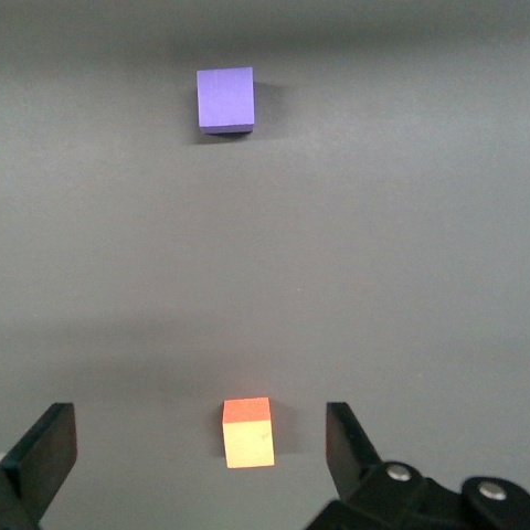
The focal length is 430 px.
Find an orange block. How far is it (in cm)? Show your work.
Location: (245, 416)
Opposite edges: (223, 435), (270, 431)
Span in pixels = √((270 − 223)² + (435 − 431)²) = 47 px
True span ≈ 5.9 cm
Depth = focal length × true span ÷ span in pixels = 430 × 5.9 ÷ 47 = 54.0 cm
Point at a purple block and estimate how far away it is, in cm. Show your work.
Location: (225, 91)
Opposite edges: (197, 102), (253, 99)
Span in pixels = √((253 − 197)² + (102 − 99)²) = 56 px
True span ≈ 6.1 cm
Depth = focal length × true span ÷ span in pixels = 430 × 6.1 ÷ 56 = 46.8 cm
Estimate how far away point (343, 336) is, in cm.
56.7
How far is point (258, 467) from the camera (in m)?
0.605
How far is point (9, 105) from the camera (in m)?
0.539
